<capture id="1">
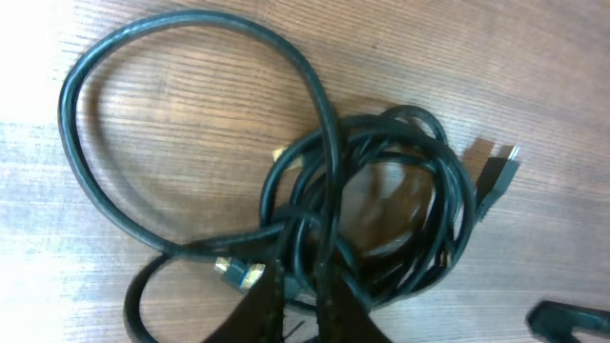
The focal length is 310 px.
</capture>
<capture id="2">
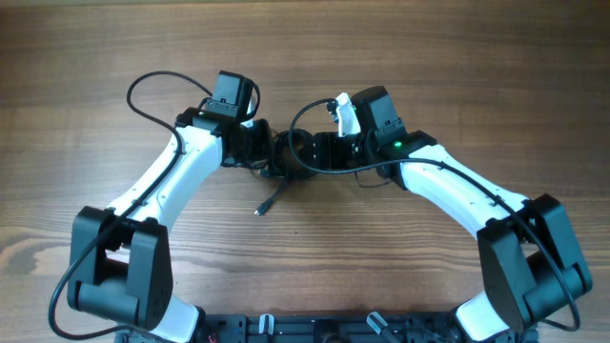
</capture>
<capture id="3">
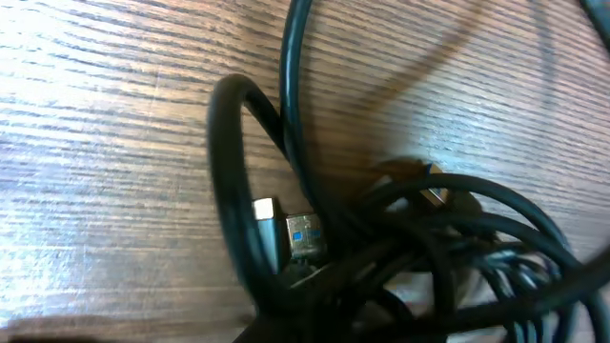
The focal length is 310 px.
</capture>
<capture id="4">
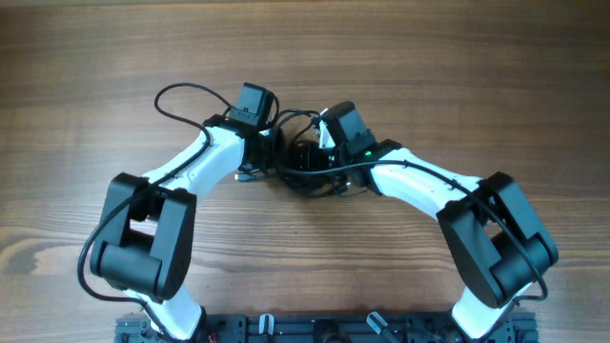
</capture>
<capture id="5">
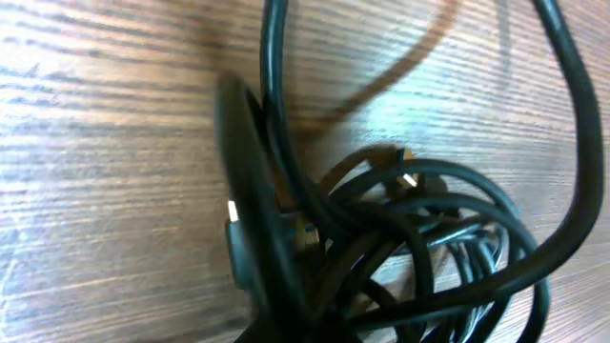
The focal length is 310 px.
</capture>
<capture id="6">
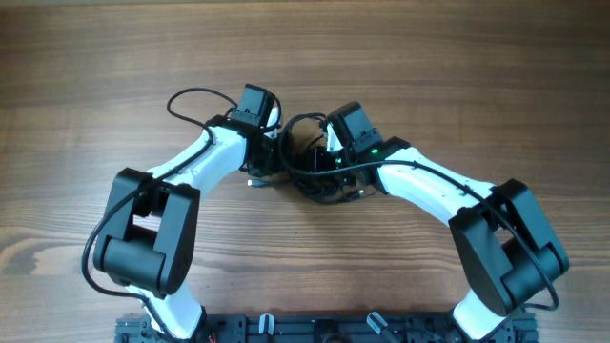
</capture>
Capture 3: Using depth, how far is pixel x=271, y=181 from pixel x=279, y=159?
approx. 0.8 centimetres
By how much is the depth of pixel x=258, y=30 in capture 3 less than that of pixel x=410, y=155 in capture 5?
3.7 centimetres
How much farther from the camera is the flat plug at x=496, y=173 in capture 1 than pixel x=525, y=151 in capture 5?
2.8 centimetres
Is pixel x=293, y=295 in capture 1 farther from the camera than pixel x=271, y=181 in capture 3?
yes
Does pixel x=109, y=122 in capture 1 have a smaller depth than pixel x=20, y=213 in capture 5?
no
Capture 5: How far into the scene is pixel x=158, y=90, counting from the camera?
approx. 7.7 centimetres
